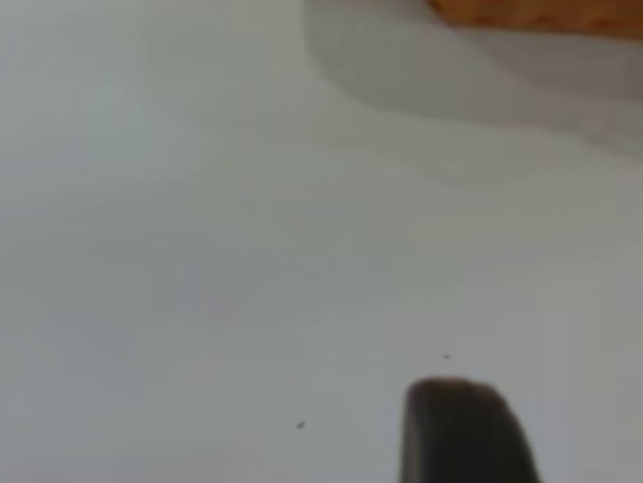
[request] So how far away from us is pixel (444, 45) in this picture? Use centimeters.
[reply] 56.0
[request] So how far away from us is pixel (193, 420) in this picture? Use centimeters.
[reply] 49.6
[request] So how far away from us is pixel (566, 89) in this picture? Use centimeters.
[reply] 55.8
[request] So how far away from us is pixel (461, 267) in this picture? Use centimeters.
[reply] 52.6
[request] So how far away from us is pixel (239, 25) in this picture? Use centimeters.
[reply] 55.6
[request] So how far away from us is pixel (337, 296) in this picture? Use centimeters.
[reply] 51.7
